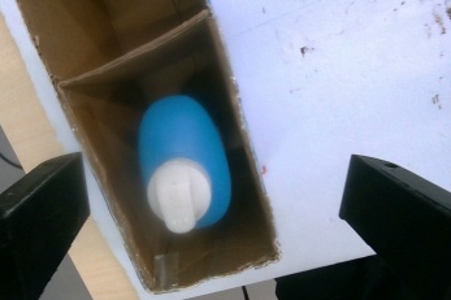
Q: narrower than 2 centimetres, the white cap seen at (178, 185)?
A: No
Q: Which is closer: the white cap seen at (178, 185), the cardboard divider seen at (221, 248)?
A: It looks like the white cap is nearer.
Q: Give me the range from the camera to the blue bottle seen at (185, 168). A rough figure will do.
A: Its depth is about 14 centimetres.
